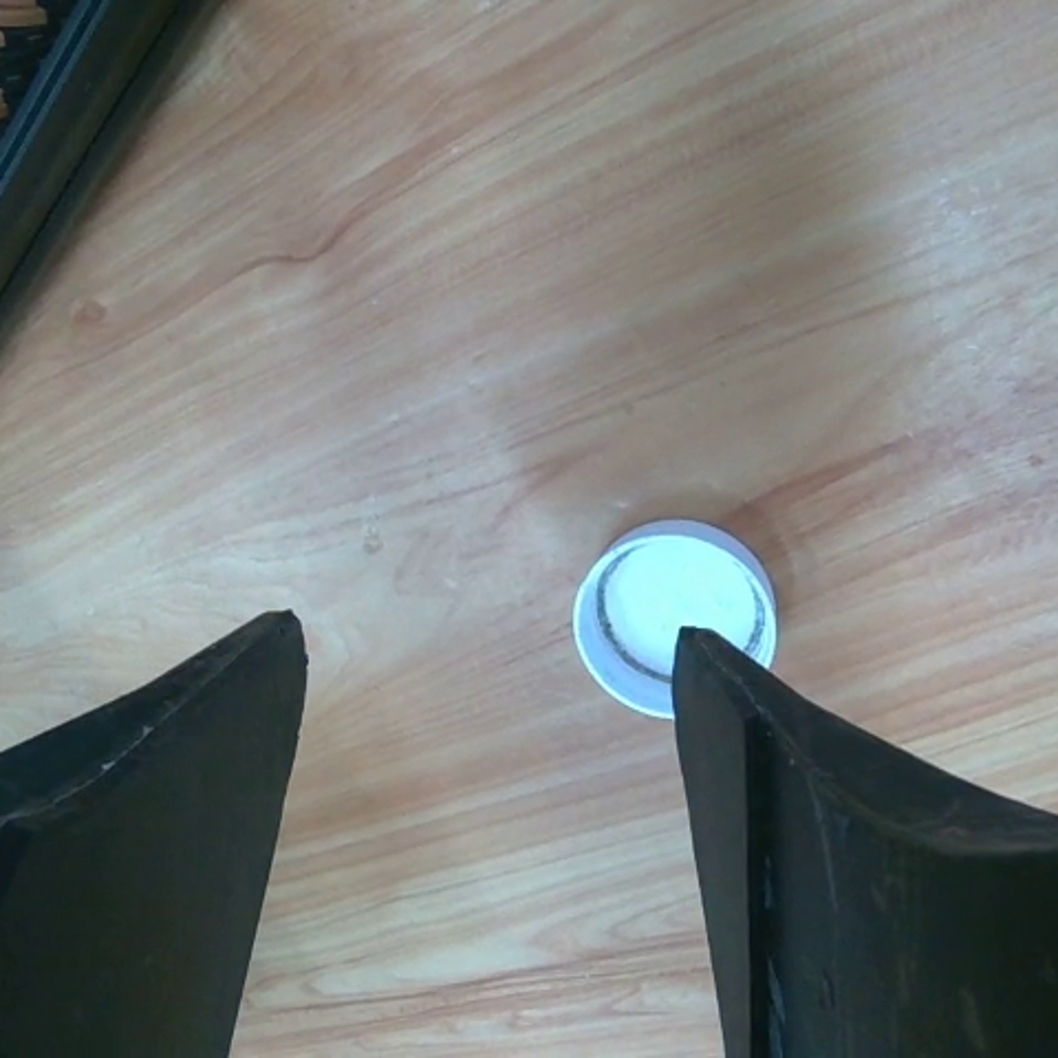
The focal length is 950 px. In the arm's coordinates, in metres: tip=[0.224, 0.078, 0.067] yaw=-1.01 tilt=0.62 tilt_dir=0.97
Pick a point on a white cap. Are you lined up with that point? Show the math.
White cap: pixel (677, 578)
Going straight down, the gripper lands at: (569, 531)
Gap right in the image ~ 0.023 m
Gap up in the image ~ -0.007 m
Image right, in the arm's axes = (cos(yaw), sin(yaw)) = (cos(-1.01), sin(-1.01)) = (0.532, -0.847)
Image up, in the arm's axes = (-sin(yaw), cos(yaw)) = (0.847, 0.532)
Move = gap right * image right + gap up * image up = 0.023 * (0.532, -0.847) + (-0.007) * (0.847, 0.532) = (0.006, -0.023) m
Target = tip + move = (0.224, 0.078) + (0.006, -0.023) = (0.230, 0.055) m
Length of the move = sqrt(0.006**2 + (-0.023)**2) = 0.024 m
Lined up (within 0.02 m)? 0.024 >= 0.02, so no
